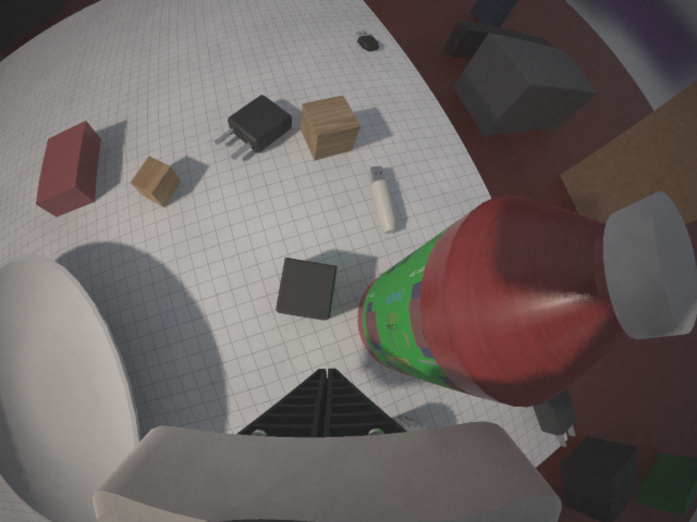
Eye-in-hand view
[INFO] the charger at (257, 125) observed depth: 18.7 centimetres.
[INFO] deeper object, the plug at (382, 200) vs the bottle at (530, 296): The plug.
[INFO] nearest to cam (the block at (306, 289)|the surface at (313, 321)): The block at (306, 289).
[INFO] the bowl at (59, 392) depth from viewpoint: 13.0 centimetres.
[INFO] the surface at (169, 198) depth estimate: 18.0 centimetres.
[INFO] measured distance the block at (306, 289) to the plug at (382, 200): 7.9 centimetres.
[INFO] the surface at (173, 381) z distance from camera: 15.6 centimetres.
